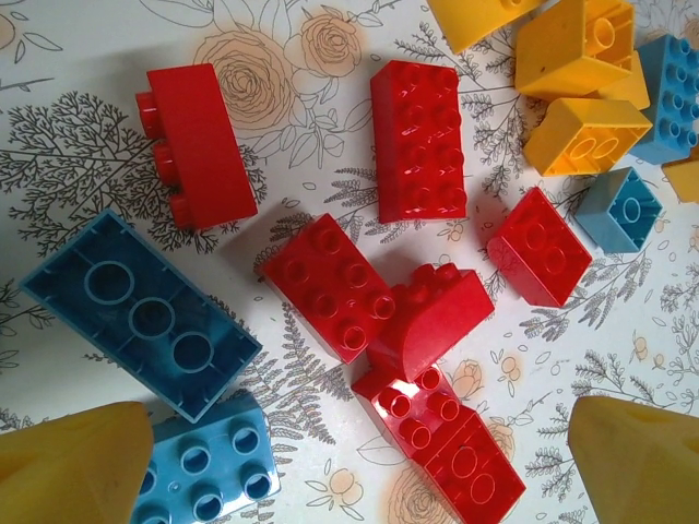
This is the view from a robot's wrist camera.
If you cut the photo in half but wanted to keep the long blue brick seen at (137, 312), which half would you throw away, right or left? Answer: Right.
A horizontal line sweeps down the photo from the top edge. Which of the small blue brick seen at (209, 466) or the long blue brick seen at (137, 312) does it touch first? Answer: The long blue brick.
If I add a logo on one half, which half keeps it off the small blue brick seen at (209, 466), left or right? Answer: Right.
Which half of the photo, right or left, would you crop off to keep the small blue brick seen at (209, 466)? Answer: Right.
